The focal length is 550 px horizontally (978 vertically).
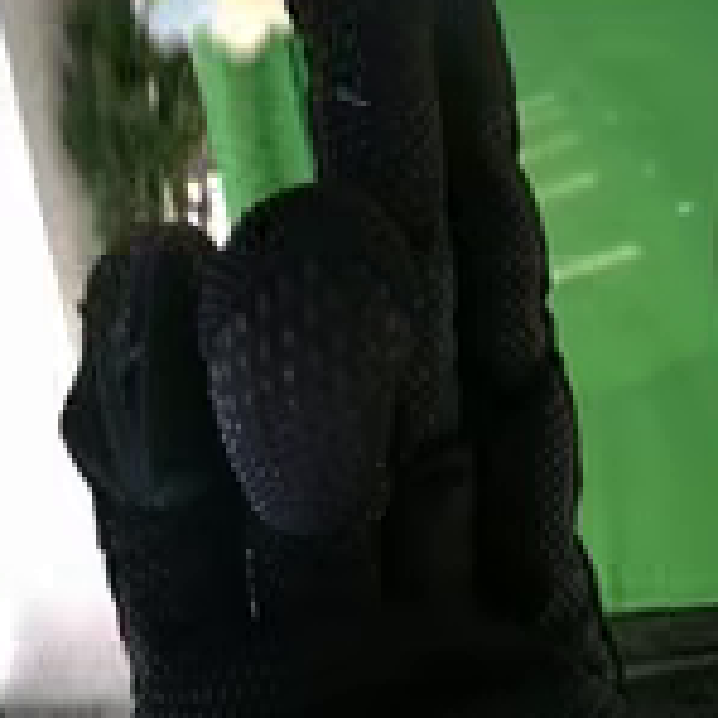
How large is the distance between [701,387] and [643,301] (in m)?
0.192

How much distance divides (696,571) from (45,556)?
301.7cm

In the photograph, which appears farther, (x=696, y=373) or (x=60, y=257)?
(x=60, y=257)

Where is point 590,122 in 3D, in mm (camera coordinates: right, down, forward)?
(524, -302, 1215)

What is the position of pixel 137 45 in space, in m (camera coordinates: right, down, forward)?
(-1.100, -0.876, 2.679)

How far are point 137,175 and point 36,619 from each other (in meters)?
1.515

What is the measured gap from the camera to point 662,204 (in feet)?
3.999

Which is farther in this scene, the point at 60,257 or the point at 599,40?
the point at 60,257

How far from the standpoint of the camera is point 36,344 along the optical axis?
273.5 cm

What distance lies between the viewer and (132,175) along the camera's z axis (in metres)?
2.769

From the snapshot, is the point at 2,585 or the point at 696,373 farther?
the point at 2,585

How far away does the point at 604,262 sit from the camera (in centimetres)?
126.6

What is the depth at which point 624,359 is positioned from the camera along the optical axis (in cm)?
130.4

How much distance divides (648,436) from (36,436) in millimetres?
2821

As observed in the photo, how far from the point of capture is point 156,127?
2.740 meters

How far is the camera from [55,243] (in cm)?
264.3

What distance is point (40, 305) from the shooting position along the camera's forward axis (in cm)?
269.3

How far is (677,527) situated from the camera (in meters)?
1.370

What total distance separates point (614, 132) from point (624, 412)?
389 millimetres

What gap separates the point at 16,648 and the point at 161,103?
1.926 meters

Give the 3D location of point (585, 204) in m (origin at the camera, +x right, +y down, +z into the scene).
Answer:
(0.526, -0.202, 1.250)
